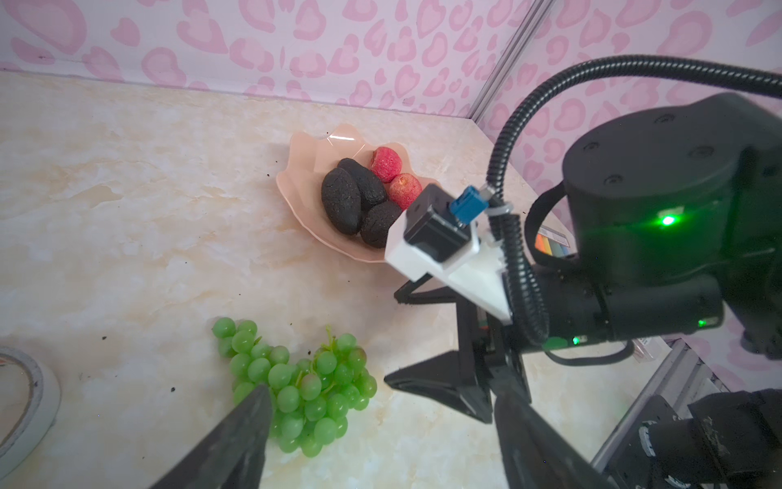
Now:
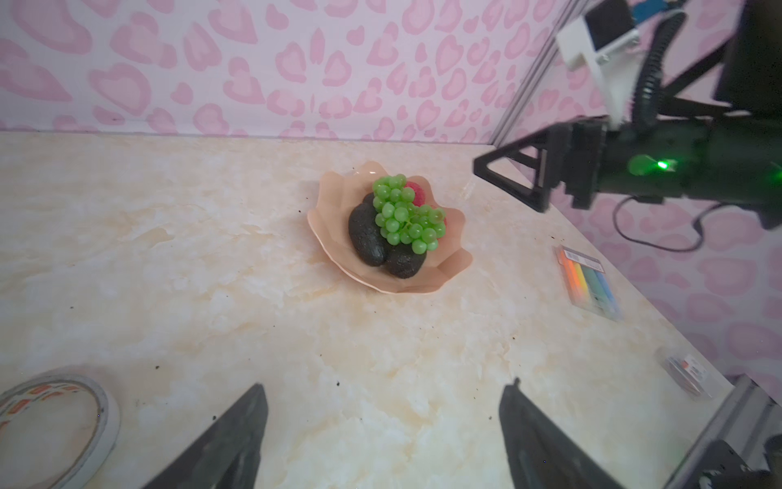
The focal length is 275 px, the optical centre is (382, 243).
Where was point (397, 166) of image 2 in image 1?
[373, 133]
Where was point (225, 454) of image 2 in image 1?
on the gripper
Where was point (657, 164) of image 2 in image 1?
moved
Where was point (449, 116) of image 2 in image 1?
[429, 85]
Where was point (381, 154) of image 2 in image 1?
[358, 120]
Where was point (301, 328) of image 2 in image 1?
[270, 297]
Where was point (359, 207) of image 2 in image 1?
[333, 171]
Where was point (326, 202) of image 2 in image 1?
[297, 165]
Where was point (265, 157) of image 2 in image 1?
[229, 114]
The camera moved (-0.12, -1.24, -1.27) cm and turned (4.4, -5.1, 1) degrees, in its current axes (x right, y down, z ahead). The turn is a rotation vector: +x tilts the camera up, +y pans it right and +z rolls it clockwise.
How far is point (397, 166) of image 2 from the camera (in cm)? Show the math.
Match in image 1: (373, 133)
Lens distortion: small
Corrected for the turn = (373, 133) rotated by (-4.4, 5.1, -1) degrees = (396, 157)
Disparity in y = 157 - 166 = -9 px, too small to triangulate
Estimated depth ≈ 62.0 cm
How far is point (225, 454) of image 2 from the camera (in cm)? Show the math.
Match in image 1: it moves with the camera, so can't triangulate
Estimated depth ≈ 7.0 cm
